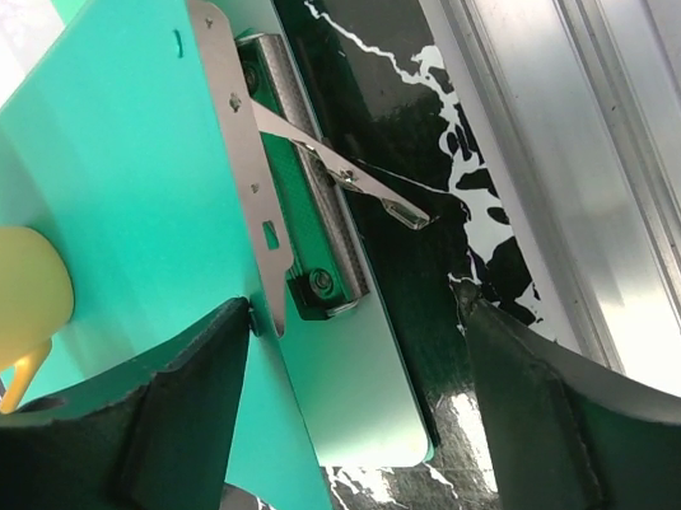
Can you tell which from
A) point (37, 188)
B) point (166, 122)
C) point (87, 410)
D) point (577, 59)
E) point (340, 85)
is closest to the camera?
point (87, 410)

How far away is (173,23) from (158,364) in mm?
111

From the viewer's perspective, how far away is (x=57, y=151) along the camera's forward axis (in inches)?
8.92

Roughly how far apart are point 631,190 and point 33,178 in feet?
0.845

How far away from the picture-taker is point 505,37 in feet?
0.444

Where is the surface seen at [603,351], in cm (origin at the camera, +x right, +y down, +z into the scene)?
(7.8, 2.9, 14.4)

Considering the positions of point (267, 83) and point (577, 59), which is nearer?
point (577, 59)

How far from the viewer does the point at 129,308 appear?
0.240 metres

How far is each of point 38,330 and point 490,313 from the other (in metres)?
0.223

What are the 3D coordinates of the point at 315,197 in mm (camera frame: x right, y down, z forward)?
(-8, -19, 161)

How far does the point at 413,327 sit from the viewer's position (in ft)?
0.541

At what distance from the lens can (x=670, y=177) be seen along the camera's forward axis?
0.404ft

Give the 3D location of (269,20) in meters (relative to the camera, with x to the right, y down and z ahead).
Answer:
(-0.023, -0.075, 0.158)

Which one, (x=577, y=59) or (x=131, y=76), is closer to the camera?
(x=577, y=59)

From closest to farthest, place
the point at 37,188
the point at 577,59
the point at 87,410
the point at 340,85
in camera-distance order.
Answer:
the point at 87,410
the point at 577,59
the point at 340,85
the point at 37,188

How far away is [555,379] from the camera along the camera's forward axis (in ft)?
0.277

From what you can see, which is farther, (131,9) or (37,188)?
(37,188)

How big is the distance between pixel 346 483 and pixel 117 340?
136mm

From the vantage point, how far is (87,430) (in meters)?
0.063

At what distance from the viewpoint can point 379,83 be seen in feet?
0.483

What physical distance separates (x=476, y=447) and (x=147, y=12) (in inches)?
7.04

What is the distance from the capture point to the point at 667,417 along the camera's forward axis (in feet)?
0.199

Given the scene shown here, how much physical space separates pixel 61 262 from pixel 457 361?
0.681 feet
